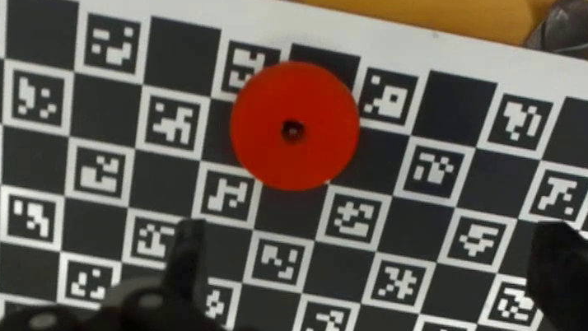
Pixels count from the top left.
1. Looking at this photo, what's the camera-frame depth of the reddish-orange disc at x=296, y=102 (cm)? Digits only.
16.5
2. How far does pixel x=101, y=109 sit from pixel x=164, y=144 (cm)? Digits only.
2.1
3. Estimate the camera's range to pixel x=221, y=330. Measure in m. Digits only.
0.103
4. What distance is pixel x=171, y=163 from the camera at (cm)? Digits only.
18.2
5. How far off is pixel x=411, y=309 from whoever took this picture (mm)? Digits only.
204
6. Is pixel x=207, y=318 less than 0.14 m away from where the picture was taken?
Yes
